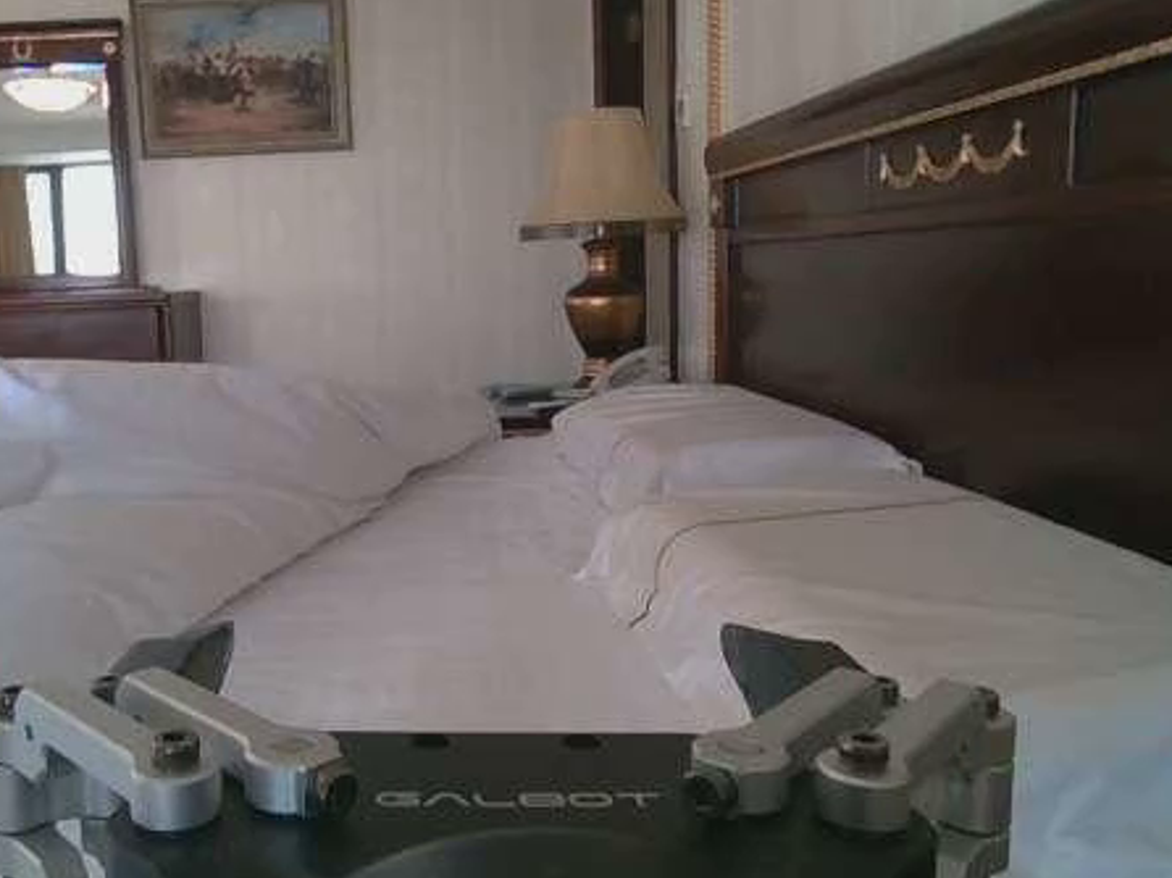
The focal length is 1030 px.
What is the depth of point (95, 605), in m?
0.898
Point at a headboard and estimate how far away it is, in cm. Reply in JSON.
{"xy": [1002, 253], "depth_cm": 116.6}
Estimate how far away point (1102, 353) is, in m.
1.010
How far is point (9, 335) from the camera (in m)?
3.467
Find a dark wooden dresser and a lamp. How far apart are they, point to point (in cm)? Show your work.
Dark wooden dresser: at (137, 322), depth ≈ 346.8 cm
Lamp: at (605, 182), depth ≈ 251.8 cm
Difference across the image ≈ 143.8 cm
Depth difference = 346.8 - 251.8 = 95.0 cm
Distance = √(difference across the image² + depth difference²) = √(143.8² + 95.0²) = 172.3 cm
